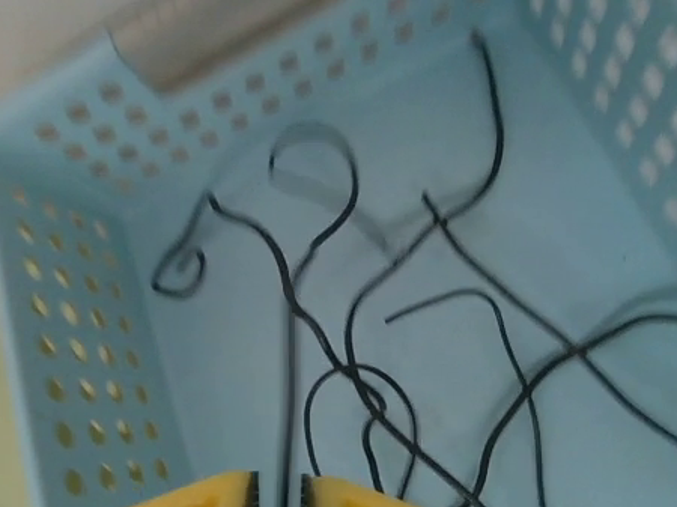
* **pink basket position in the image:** No pink basket visible.
* **the blue basket at [83, 301] lateral offset from jaws (cm; count right as positive):** -7.4
